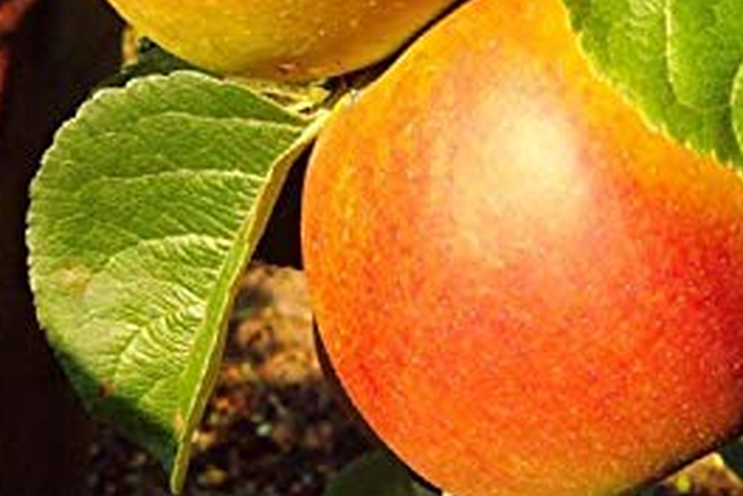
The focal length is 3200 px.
est. distance point column 178, row 252 to the green leaf at column 153, row 246:
0.004 m
est. distance the apple at column 561, row 271 to point column 719, row 26:
0.039 m
est. distance point column 544, row 105 to point column 479, row 159:
0.011 m
the green leaf at column 153, row 246 camera range:
0.451 m
